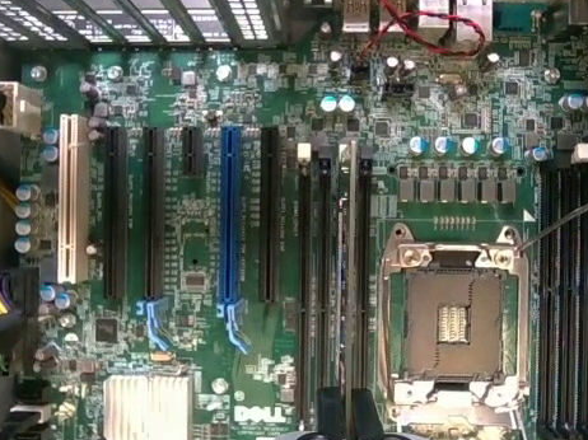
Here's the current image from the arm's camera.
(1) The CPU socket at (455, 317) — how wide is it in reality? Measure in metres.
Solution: That'd be about 0.077 metres.
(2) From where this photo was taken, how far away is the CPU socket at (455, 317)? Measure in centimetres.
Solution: It's about 26.0 centimetres away.
